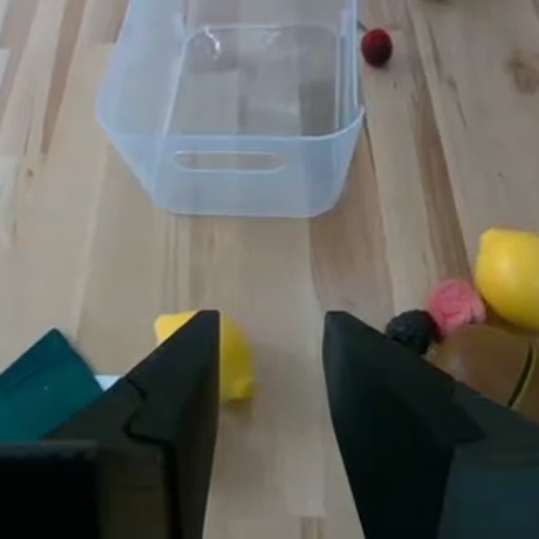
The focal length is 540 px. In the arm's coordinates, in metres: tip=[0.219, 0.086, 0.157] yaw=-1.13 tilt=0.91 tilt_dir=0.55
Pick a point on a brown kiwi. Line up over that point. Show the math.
Brown kiwi: at (513, 369)
Going straight down, the gripper lands at: (305, 475)
Offset right in the picture ≈ 0.092 m
Offset up in the picture ≈ 0.034 m
Picture right, in the arm's axes = (cos(yaw), sin(yaw)) = (cos(-1.13), sin(-1.13)) = (0.427, -0.904)
Picture up, in the arm's axes = (-sin(yaw), cos(yaw)) = (0.904, 0.427)
Move = offset right × picture right + offset up × picture up = 0.092 × (0.427, -0.904) + 0.034 × (0.904, 0.427) = (0.070, -0.069) m
Goal = tip + move = (0.219, 0.086) + (0.070, -0.069) = (0.289, 0.017) m
Length of the move = √(0.070² + (-0.069)²) = 0.098 m
Lined up to begin with (within 0.02 m)? 0.098 ≥ 0.02, so no
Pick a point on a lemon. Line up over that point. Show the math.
Lemon: at (528, 281)
Going straight down, the gripper lands at: (305, 475)
Offset right in the picture ≈ 0.114 m
Offset up in the picture ≈ 0.080 m
Picture right, in the arm's axes = (cos(yaw), sin(yaw)) = (cos(-1.13), sin(-1.13)) = (0.427, -0.904)
Picture up, in the arm's axes = (-sin(yaw), cos(yaw)) = (0.904, 0.427)
Move = offset right × picture right + offset up × picture up = 0.114 × (0.427, -0.904) + 0.080 × (0.904, 0.427) = (0.121, -0.069) m
Goal = tip + move = (0.219, 0.086) + (0.121, -0.069) = (0.340, 0.017) m
Length of the move = √(0.121² + (-0.069)²) = 0.139 m
Lined up to begin with (within 0.02 m)? 0.139 ≥ 0.02, so no
